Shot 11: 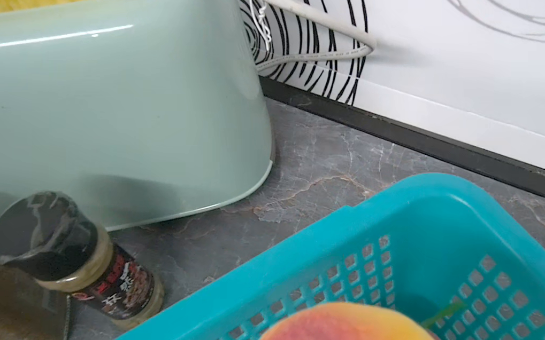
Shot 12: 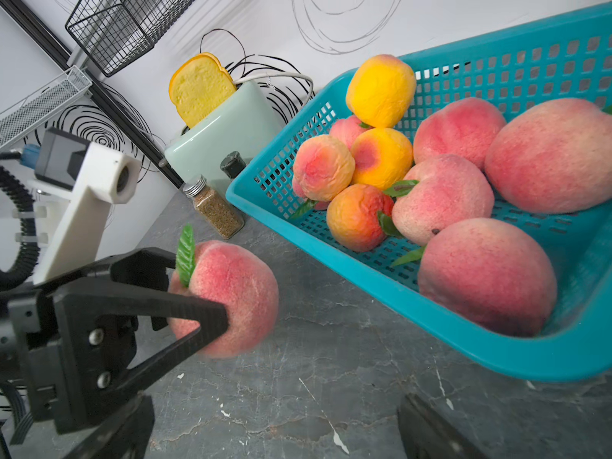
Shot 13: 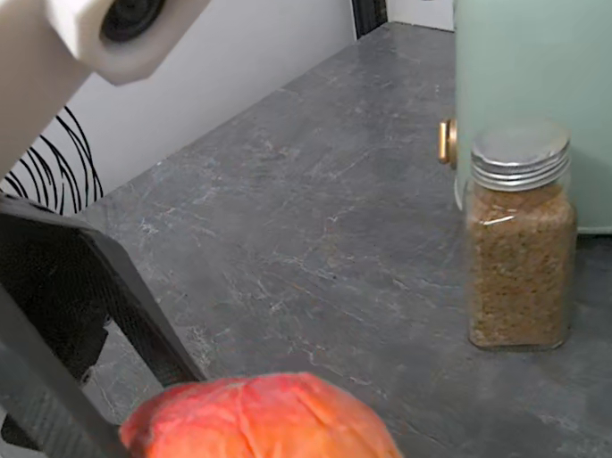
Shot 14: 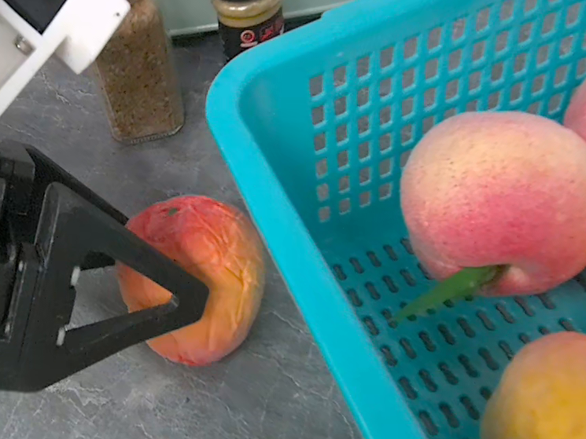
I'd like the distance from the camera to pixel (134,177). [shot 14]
I'd say 33.3 cm.

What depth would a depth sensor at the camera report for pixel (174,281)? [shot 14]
It's about 19.9 cm away.

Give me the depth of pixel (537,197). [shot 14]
I'd estimate 23.2 cm.

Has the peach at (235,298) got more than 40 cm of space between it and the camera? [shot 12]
no

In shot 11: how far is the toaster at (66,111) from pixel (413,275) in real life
About 21.7 cm.

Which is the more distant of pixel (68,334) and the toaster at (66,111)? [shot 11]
Pixel (68,334).

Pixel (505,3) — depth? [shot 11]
26.2 cm or so.

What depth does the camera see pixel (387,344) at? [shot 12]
The depth is 23.4 cm.

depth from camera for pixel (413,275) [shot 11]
It's roughly 20.2 cm from the lens.

